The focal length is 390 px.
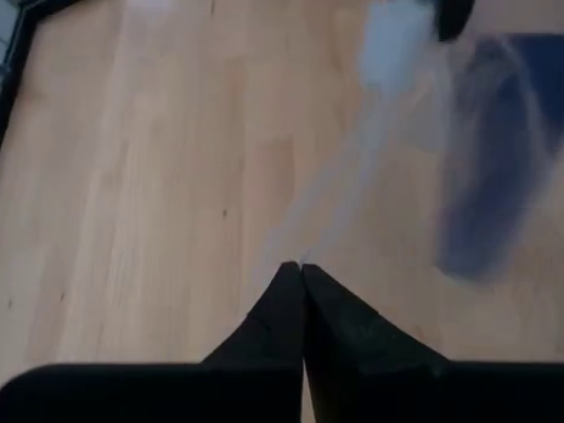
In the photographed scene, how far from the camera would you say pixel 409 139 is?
28.3cm

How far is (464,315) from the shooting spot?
231mm

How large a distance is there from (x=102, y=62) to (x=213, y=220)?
0.28 meters

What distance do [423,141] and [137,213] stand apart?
24.6cm

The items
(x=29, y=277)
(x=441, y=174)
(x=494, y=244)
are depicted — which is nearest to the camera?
(x=494, y=244)

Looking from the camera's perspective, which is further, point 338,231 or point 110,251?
point 110,251

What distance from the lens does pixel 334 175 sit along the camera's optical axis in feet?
0.96

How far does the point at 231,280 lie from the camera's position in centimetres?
29.4

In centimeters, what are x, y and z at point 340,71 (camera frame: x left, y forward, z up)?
(-4.8, 32.6, 11.5)

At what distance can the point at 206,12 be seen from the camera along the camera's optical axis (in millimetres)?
418

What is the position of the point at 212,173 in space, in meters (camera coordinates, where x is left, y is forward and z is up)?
(0.060, 0.337, 0.033)

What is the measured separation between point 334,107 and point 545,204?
158mm

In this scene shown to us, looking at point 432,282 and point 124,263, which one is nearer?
point 432,282

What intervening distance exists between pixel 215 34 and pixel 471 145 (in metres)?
0.27

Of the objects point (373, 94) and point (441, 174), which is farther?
point (373, 94)

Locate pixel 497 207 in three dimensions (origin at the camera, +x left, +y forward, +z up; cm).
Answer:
(-13.2, 24.6, 0.3)

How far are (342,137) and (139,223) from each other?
0.19 meters

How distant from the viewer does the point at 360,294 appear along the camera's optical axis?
25.7 cm

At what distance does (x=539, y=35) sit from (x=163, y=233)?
31.5cm

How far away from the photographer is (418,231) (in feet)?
0.85

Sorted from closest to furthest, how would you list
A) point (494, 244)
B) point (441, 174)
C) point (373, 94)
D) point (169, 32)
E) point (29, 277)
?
1. point (494, 244)
2. point (441, 174)
3. point (373, 94)
4. point (29, 277)
5. point (169, 32)

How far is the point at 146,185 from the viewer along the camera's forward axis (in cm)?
36.1

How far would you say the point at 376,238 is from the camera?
26.6 cm
